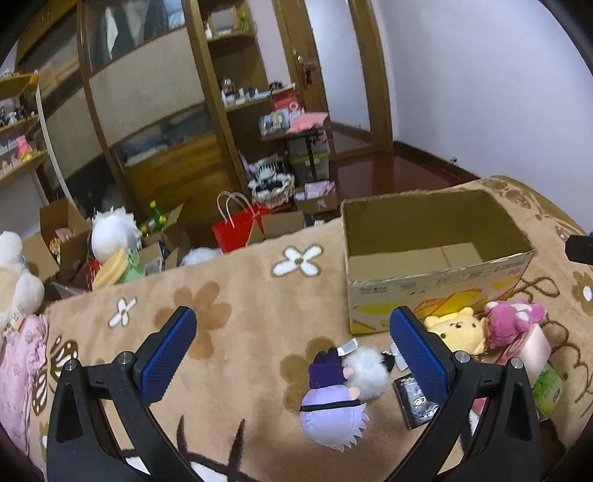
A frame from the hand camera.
From this vantage point, how far off is the blanket located at 229,296?
approx. 36.1 cm
From this vantage point, how far off is the yellow bear plush located at 454,332?
approx. 18.9 cm
From this vantage point, how far off is the red bag located at 237,231?
approx. 84.1 cm
From this vantage point, how far off is the surface at 224,321?
approx. 32.4 cm
From this vantage point, how far off is the surface at 335,170?
approx. 183.0 cm
